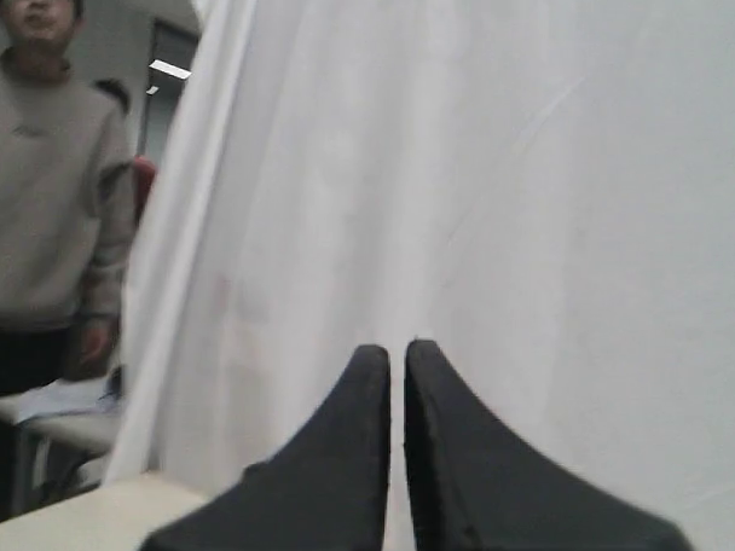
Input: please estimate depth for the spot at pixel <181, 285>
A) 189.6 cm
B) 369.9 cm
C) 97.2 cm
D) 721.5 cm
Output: C) 97.2 cm
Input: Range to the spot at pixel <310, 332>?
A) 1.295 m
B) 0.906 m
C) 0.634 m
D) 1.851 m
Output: B) 0.906 m
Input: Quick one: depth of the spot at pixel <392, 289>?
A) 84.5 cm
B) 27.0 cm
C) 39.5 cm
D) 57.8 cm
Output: A) 84.5 cm
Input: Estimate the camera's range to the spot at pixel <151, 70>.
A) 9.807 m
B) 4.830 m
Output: B) 4.830 m
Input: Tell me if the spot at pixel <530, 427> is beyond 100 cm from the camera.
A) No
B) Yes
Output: A) No
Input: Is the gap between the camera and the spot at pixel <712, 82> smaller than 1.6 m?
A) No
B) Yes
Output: B) Yes
